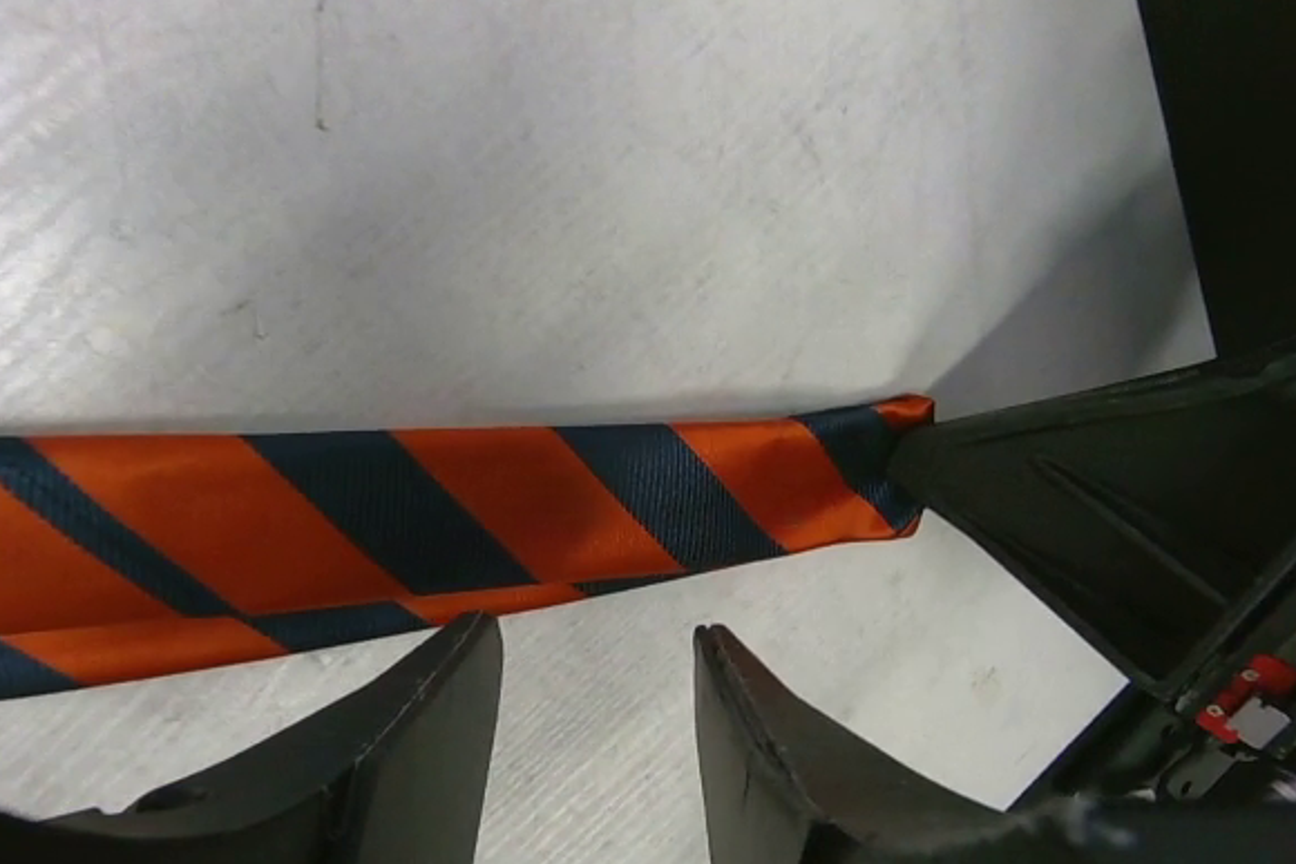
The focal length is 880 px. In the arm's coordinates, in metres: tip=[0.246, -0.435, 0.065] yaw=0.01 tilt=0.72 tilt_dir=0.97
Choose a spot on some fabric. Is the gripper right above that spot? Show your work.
Fabric: pixel (79, 561)
Where the gripper would land: (519, 571)
Error right in the image ≈ -0.077 m
Error up in the image ≈ 0.015 m
Image right, in the arm's axes = (cos(yaw), sin(yaw)) = (cos(0.01), sin(0.01)) = (1.000, 0.010)
Image up, in the arm's axes = (-sin(yaw), cos(yaw)) = (-0.010, 1.000)
Move = error right × image right + error up × image up = -0.077 × (1.000, 0.010) + 0.015 × (-0.010, 1.000) = (-0.077, 0.014) m
Goal = tip + move = (0.246, -0.435) + (-0.077, 0.014) = (0.169, -0.421) m
Distance to move = √((-0.077)² + 0.014²) = 0.078 m
Lined up (within 0.02 m)? 0.078 ≥ 0.02, so no
